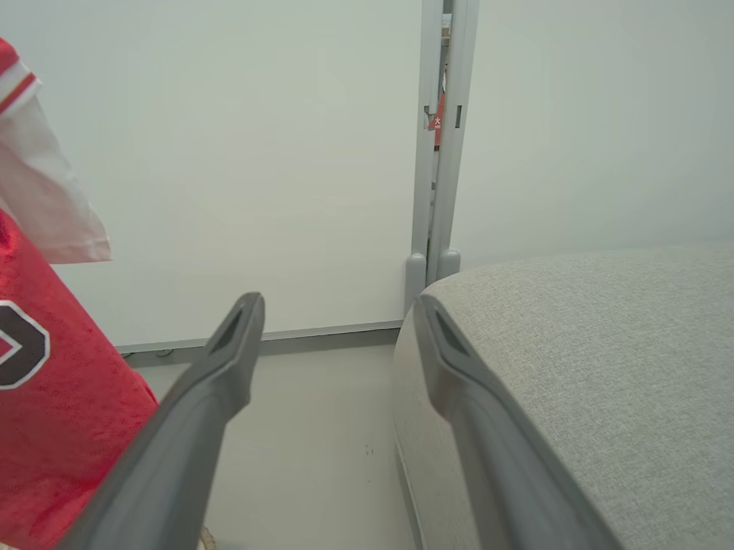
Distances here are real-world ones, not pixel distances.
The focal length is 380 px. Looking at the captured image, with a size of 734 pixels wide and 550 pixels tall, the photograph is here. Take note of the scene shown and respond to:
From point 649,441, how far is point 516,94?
1.896ft

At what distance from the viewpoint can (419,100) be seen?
63.9 cm

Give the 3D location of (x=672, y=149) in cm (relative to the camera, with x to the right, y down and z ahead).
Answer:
(56.1, -23.1, 73.9)

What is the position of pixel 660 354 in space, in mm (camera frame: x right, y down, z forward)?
(232, 64, 308)

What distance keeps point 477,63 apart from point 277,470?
738 mm

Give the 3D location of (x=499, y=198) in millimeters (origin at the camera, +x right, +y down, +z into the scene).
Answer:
(246, -143, 736)

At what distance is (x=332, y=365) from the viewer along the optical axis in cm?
82.0

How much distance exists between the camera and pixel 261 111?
0.602 m

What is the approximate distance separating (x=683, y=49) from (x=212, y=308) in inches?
37.36

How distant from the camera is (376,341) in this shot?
2.925ft

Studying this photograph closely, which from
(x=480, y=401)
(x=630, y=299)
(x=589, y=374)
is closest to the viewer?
(x=480, y=401)

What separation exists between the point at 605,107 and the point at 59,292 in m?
0.815

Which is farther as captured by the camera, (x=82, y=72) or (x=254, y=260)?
(x=254, y=260)

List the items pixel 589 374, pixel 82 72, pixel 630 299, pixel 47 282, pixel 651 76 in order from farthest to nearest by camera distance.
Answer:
1. pixel 651 76
2. pixel 82 72
3. pixel 630 299
4. pixel 589 374
5. pixel 47 282

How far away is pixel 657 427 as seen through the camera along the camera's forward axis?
0.828 feet

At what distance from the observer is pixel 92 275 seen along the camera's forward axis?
66.7 centimetres

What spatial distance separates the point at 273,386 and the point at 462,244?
49.0 centimetres

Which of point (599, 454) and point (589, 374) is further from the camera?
point (589, 374)

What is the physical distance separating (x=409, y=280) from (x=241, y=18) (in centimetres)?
52.5

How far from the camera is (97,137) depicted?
0.572m

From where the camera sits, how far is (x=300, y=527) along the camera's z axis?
512 millimetres

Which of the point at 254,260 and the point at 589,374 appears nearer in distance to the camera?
the point at 589,374

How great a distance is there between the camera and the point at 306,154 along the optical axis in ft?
2.115
